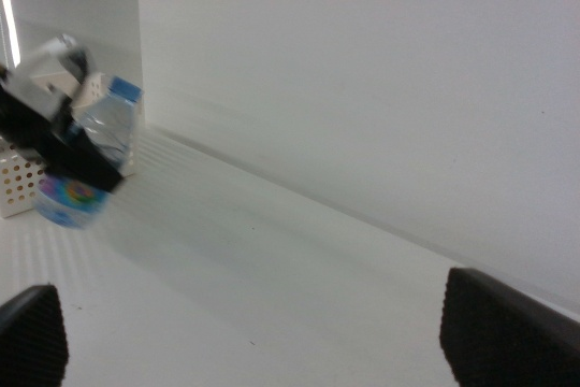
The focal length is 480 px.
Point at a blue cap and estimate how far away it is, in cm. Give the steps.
Pixel: (125, 89)
Opposite edges: (110, 83), (140, 96)
Apparent size = √((140 − 110)² + (96 − 83)²) = 33 px
Actual size ≈ 3.0 cm
Depth = focal length × actual size ÷ apparent size = 480 × 3.0 ÷ 33 = 43.6 cm
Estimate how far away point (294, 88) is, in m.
0.783
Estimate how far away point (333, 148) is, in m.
0.772
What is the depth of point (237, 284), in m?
0.591
